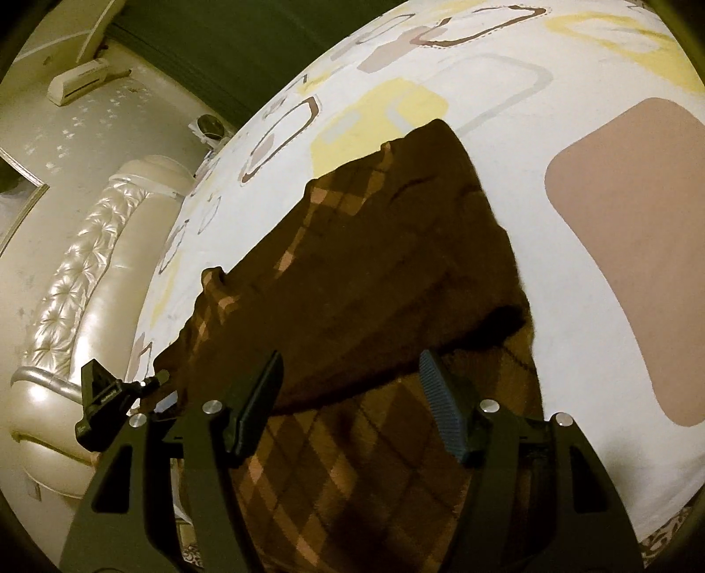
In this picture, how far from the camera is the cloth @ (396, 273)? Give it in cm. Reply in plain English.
The z-distance from the camera to the cloth @ (396, 273) is 15.1 centimetres.
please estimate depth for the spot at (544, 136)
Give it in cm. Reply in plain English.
Measured from the camera, the spot at (544, 136) is 13.2 centimetres away.
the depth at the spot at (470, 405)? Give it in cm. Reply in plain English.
Looking through the camera, the spot at (470, 405) is about 7.5 centimetres away.
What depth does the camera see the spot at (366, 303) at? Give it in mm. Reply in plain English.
Measured from the camera, the spot at (366, 303) is 158 millimetres away.
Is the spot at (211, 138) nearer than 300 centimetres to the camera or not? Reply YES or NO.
YES
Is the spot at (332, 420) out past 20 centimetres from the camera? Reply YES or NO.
NO
